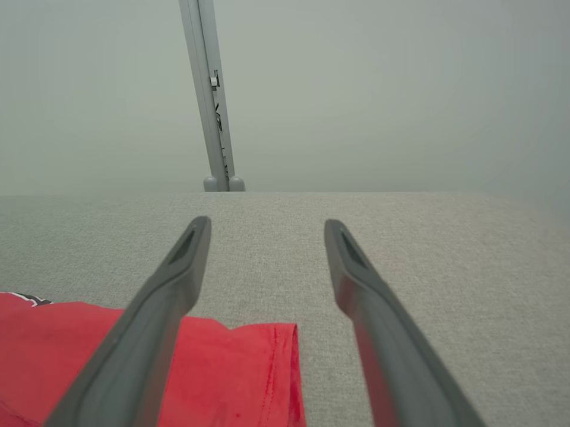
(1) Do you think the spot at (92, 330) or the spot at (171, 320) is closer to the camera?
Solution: the spot at (171, 320)
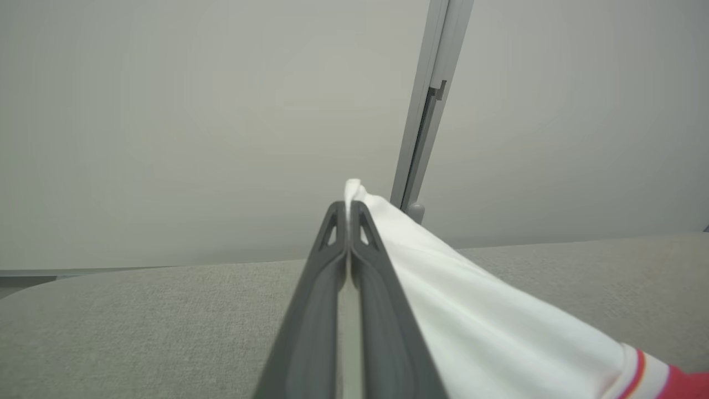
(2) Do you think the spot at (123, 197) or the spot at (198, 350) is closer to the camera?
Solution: the spot at (198, 350)
